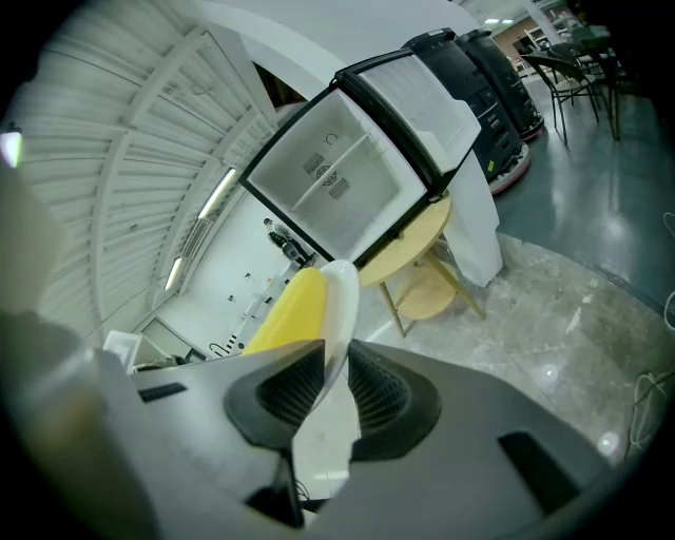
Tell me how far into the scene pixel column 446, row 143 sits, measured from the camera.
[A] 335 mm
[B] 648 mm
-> A
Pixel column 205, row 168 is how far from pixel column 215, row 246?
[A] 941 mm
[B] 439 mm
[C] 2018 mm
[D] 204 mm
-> C
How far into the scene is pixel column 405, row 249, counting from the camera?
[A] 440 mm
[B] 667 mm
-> A
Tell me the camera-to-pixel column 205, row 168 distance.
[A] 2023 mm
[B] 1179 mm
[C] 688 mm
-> A
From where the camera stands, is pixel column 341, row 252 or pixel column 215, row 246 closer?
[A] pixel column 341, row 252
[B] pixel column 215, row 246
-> A
